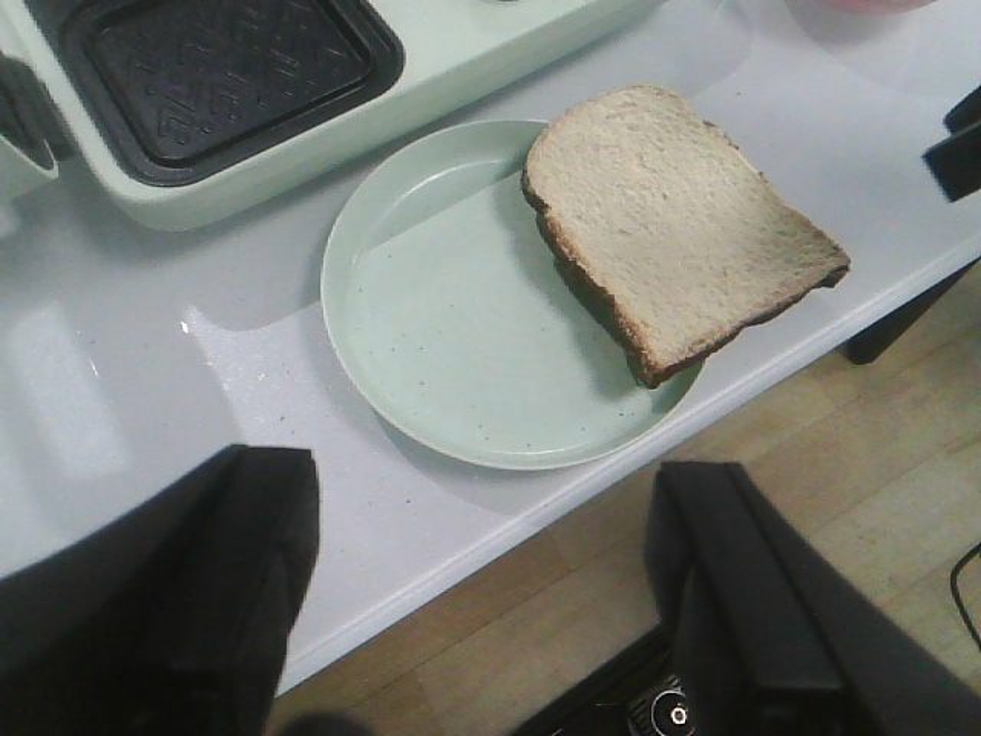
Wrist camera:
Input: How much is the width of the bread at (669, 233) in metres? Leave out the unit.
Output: 0.104
